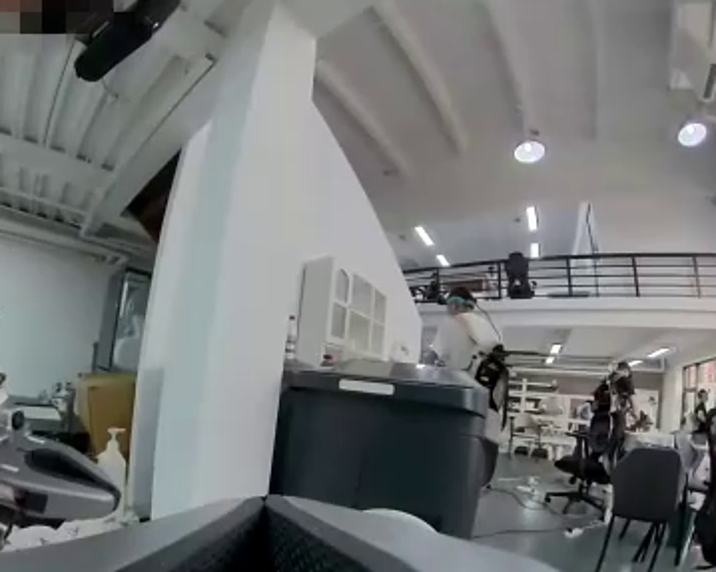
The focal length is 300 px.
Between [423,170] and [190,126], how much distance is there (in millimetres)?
5009

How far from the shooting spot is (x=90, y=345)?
2693 millimetres

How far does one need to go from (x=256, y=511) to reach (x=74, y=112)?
263.5cm

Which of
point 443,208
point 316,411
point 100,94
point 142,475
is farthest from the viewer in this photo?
point 443,208

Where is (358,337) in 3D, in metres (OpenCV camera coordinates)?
(0.008, 0.426, 2.510)

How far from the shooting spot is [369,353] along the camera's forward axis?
267.5 cm

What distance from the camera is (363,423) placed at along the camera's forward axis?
2.319 feet

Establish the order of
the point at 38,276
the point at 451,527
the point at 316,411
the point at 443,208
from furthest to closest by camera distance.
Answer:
the point at 443,208 > the point at 38,276 > the point at 316,411 > the point at 451,527

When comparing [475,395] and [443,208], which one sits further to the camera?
[443,208]

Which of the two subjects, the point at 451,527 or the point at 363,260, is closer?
the point at 451,527

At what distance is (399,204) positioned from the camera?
20.128 ft

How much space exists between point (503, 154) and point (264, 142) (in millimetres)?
5873

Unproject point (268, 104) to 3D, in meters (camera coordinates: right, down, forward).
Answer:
(-0.237, -0.554, 0.837)

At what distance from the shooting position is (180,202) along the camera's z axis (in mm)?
1520

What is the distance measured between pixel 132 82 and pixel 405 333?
3492 millimetres

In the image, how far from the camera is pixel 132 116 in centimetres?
162.1

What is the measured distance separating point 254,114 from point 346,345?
183.2cm

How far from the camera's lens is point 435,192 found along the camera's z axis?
5939 mm

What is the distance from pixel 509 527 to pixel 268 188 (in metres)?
2.931

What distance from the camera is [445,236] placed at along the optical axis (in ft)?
21.262

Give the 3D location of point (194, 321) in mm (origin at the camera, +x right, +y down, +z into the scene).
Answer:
(-376, 75, 625)

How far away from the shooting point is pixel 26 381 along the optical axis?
1898mm

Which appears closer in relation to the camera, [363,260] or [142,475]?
[142,475]
